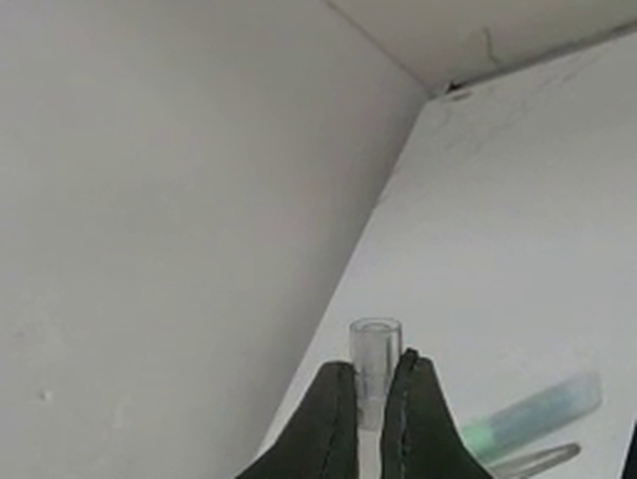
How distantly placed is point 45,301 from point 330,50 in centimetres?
37.4

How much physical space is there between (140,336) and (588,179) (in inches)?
15.33

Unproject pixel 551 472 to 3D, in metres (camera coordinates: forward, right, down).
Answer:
(0.565, 0.137, 0.137)

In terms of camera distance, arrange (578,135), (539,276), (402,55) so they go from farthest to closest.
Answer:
(402,55) > (578,135) > (539,276)

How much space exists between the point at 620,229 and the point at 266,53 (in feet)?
1.39

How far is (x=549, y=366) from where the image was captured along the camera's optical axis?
2.035 ft

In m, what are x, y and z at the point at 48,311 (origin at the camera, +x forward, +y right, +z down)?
(0.799, -0.212, 0.057)

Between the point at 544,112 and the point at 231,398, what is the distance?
1.198ft

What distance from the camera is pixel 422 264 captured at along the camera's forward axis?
0.81 meters

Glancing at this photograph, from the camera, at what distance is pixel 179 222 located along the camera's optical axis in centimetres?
86.8

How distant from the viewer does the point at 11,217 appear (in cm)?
79.4

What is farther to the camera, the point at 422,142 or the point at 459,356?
the point at 422,142

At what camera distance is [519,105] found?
0.84 meters

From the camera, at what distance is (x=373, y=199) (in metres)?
0.98

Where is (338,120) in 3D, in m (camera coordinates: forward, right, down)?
(0.972, 0.021, -0.117)

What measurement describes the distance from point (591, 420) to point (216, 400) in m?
0.39

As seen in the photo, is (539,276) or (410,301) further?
(410,301)

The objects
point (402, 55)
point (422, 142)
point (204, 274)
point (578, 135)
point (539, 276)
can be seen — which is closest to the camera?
point (539, 276)

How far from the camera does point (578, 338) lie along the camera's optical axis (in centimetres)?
61.5

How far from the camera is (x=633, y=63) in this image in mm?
750

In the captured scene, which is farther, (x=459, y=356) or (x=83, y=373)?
(x=83, y=373)

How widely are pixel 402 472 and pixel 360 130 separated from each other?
0.90 metres

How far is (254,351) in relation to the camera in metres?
0.89
